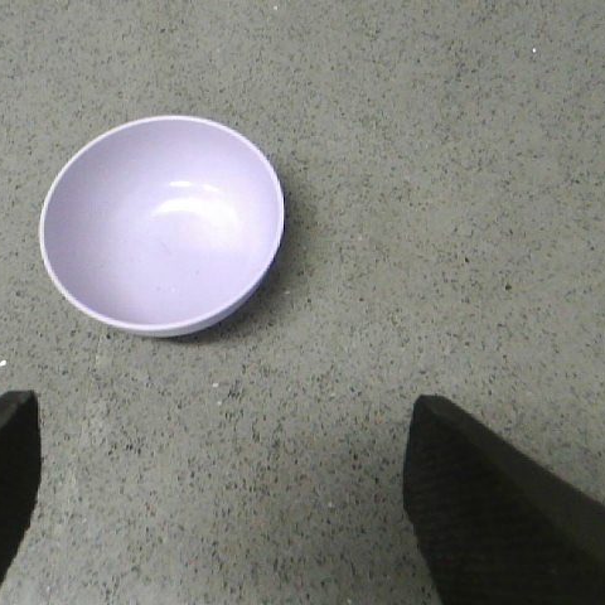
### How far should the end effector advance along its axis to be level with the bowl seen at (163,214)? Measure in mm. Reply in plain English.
The axial distance from the jaws to the bowl seen at (163,214) is 274 millimeters.

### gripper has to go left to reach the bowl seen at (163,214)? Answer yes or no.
yes

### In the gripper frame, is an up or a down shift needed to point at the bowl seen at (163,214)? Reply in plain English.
In the tool frame, the vertical direction toward the bowl seen at (163,214) is down.

